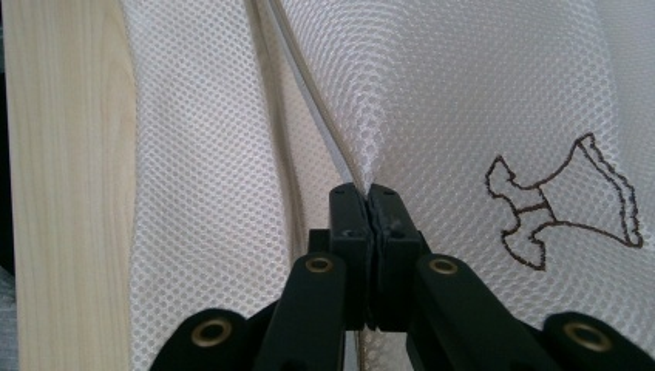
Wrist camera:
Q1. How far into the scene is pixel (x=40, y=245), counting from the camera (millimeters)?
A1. About 180 millimeters from the camera.

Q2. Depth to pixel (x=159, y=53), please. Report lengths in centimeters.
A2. Approximately 18.5 centimeters.

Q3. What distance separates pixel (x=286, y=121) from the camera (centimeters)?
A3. Roughly 16.8 centimeters from the viewpoint.

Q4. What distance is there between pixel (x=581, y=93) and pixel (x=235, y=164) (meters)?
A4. Roughly 0.159 meters.

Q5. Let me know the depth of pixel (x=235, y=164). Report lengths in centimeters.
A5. Somewhere near 16.1 centimeters.

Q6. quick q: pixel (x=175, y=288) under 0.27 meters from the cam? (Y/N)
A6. Y.

